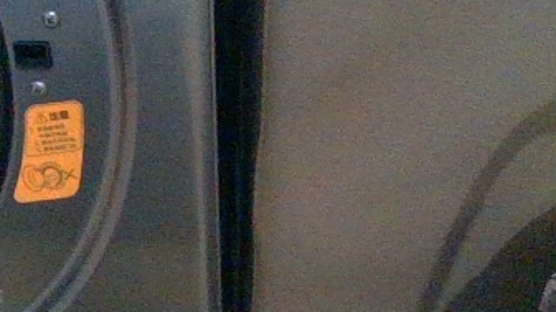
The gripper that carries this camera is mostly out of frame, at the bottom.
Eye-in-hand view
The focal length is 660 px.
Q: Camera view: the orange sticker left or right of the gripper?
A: left
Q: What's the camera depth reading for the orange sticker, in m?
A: roughly 0.356 metres
